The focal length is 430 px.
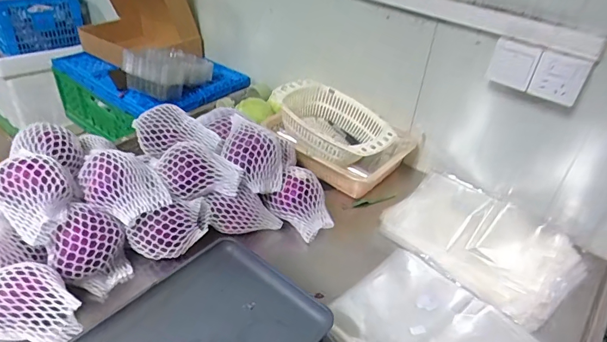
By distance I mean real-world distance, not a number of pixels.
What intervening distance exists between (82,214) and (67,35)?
5.100 feet

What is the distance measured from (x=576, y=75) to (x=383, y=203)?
0.468 meters

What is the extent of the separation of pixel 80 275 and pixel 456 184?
0.832 m

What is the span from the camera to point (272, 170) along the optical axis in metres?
0.889

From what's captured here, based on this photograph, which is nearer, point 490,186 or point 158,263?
point 158,263

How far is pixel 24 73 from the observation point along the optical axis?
1760 mm

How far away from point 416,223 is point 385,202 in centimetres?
10.5

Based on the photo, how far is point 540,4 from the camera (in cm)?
75.7

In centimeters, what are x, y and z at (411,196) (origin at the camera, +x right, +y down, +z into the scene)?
(25.6, 6.1, 101.0)

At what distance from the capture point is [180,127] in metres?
0.909

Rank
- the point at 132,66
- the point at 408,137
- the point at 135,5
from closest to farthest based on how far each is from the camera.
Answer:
the point at 408,137 < the point at 132,66 < the point at 135,5

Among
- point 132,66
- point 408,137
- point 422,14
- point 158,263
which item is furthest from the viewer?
point 132,66

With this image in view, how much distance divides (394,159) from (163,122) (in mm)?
533

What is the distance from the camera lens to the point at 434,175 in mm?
1083

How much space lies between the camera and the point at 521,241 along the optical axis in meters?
0.910

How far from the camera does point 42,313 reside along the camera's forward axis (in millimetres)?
644

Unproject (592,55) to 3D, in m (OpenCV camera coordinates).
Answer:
(0.500, -0.200, 0.736)

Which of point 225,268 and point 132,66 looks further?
point 132,66

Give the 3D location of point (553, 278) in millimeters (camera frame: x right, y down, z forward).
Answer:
(483, 206, 821)

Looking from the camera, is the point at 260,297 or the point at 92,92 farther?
the point at 92,92

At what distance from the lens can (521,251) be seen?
0.883 m

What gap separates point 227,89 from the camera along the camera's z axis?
139.8 cm

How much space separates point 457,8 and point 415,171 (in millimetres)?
412
